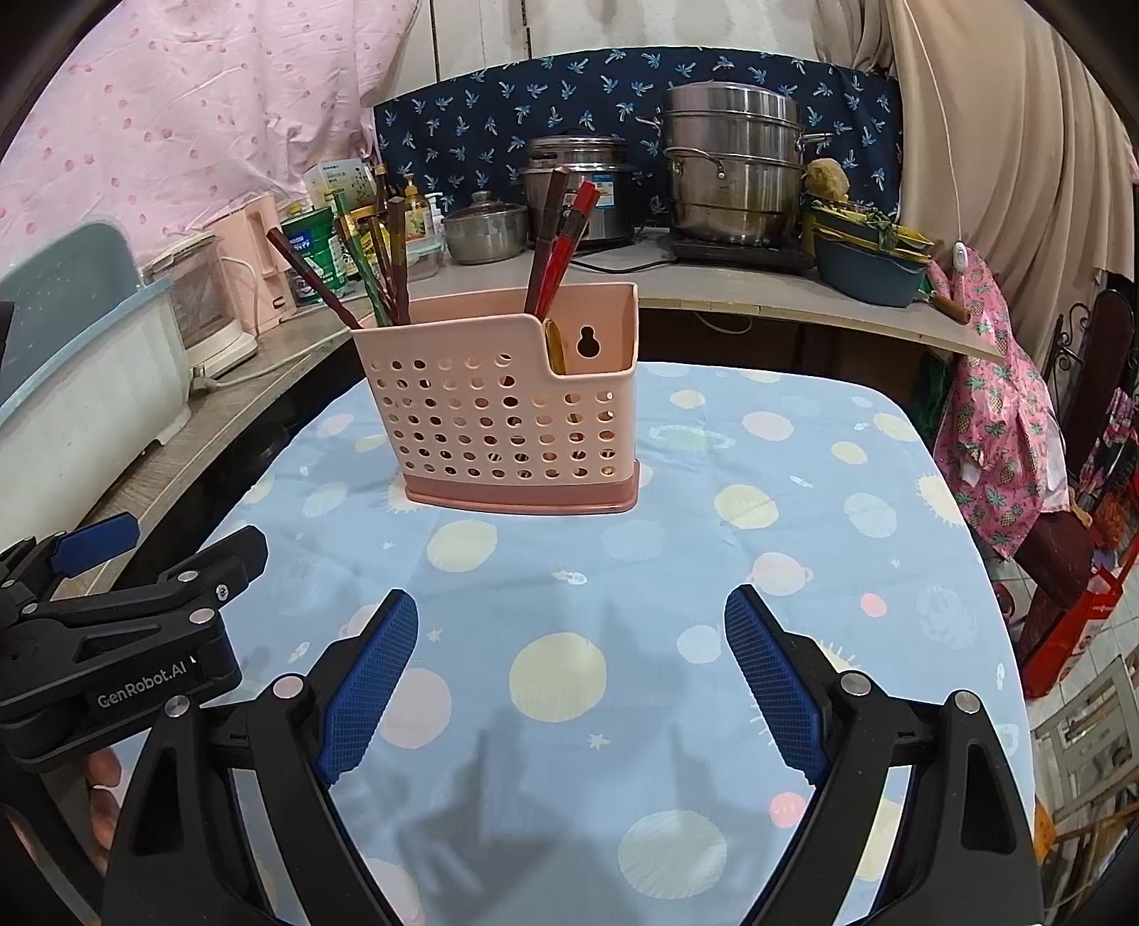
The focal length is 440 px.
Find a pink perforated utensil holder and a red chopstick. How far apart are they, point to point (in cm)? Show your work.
Pink perforated utensil holder: at (484, 426), depth ~ 27.9 cm
Red chopstick: at (587, 197), depth ~ 22.8 cm
Offset across the image ~ 15.1 cm
Depth offset = 27.9 - 22.8 = 5.1 cm
Distance = sqrt(offset across the image**2 + depth offset**2) = sqrt(15.1**2 + 5.1**2) = 15.9 cm
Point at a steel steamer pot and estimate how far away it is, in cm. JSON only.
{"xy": [733, 139], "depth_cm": 55.6}
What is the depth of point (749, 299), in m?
0.574
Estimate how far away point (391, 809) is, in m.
0.160
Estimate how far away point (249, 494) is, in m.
0.367
